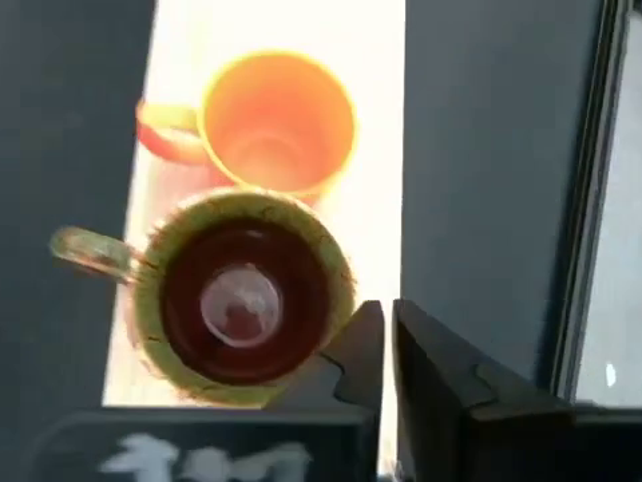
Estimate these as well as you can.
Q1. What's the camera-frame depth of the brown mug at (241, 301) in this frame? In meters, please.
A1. 0.275

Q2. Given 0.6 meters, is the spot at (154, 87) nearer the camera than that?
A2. yes

